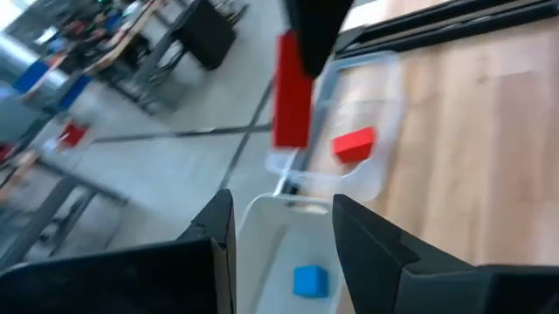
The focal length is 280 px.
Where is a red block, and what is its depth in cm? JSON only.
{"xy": [354, 145], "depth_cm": 38.4}
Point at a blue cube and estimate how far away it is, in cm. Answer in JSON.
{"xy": [310, 281], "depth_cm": 31.4}
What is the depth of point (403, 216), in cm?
32.8
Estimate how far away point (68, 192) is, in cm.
269.4
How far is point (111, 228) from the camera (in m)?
2.602
